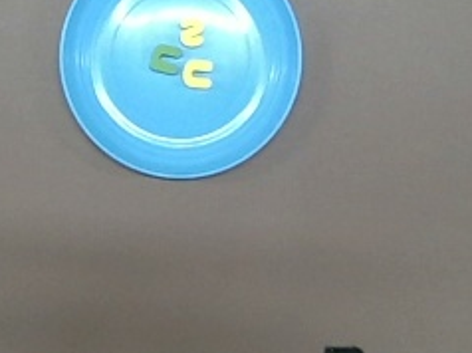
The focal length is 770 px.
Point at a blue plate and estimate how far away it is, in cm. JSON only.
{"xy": [183, 50], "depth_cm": 64.0}
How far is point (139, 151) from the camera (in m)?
0.636
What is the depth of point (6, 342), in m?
0.654
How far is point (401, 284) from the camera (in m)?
0.647
